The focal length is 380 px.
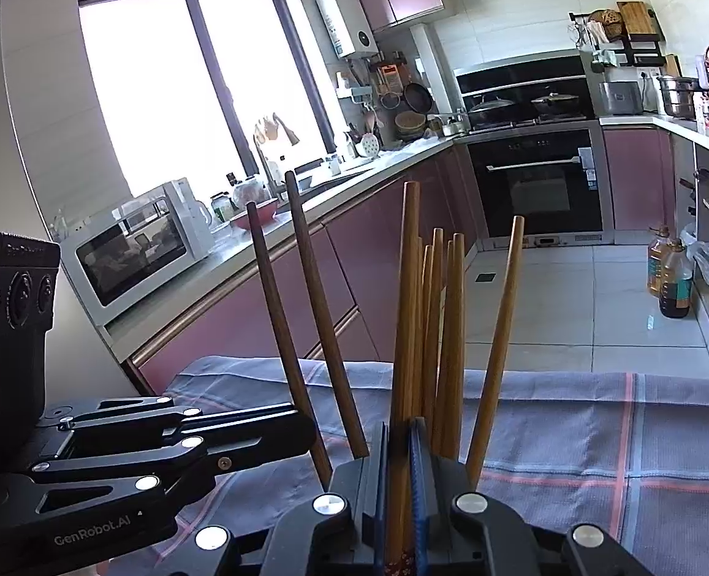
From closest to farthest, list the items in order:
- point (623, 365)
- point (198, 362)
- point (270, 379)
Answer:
point (270, 379) < point (198, 362) < point (623, 365)

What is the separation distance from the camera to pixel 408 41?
240.8 cm

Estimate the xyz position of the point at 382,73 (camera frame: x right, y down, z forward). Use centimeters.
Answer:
(15.9, -160.1, 246.2)

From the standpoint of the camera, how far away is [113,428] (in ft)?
0.392

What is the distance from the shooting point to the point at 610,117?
1.579m

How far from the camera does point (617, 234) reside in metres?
1.869

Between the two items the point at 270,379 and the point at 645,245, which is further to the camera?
the point at 645,245

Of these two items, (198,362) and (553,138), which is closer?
(198,362)

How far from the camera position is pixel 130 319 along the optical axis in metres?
0.774

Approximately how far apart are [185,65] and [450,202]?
65.50 inches

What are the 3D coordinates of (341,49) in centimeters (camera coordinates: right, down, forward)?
(-13.2, -160.7, 215.7)

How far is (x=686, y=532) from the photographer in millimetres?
119

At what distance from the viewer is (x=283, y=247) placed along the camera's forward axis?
104.2 centimetres

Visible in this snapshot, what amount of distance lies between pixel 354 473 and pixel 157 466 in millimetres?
60

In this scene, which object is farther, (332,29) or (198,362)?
(332,29)

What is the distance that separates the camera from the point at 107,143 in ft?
3.685

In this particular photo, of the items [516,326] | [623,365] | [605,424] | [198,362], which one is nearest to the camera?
[605,424]

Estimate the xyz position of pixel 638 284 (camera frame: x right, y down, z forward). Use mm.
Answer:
(1409, -70, 1497)

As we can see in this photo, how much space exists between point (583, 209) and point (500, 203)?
20.99 inches

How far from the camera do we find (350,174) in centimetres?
184.8

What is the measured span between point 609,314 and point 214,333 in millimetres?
1572

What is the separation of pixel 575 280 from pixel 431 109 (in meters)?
1.671

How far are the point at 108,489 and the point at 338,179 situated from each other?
1846 millimetres
